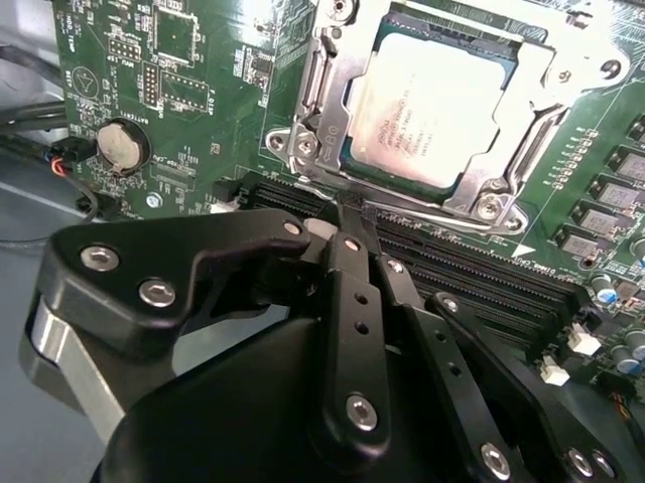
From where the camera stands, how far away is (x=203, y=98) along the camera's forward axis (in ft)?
0.502

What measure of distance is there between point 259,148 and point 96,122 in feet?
0.247

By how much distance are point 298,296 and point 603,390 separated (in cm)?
15.6

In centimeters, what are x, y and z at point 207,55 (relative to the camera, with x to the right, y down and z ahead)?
(-4.1, -6.7, 14.4)

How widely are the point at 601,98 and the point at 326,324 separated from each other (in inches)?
4.35

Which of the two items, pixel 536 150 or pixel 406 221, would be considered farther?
pixel 406 221

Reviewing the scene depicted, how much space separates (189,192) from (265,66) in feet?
0.219

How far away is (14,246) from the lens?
16.2 centimetres

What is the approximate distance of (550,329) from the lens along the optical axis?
158 millimetres

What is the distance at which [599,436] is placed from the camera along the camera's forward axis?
161mm

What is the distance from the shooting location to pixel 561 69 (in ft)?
0.380

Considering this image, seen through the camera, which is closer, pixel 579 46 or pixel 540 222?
pixel 579 46

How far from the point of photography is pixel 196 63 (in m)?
0.147

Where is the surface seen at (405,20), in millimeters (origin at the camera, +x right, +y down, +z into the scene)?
(25, -65, 118)

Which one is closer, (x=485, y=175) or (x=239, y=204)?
(x=485, y=175)

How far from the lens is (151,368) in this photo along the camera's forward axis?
2.61 inches

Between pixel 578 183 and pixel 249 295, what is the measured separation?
4.55 inches

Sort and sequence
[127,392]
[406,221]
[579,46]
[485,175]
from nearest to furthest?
[127,392]
[579,46]
[485,175]
[406,221]

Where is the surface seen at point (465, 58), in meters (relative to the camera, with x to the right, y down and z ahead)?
(0.043, -0.054, 0.118)

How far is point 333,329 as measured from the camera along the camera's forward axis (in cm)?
7.9

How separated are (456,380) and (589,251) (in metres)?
0.093

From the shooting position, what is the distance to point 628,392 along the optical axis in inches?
6.69

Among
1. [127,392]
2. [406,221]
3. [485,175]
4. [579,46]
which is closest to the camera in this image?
[127,392]
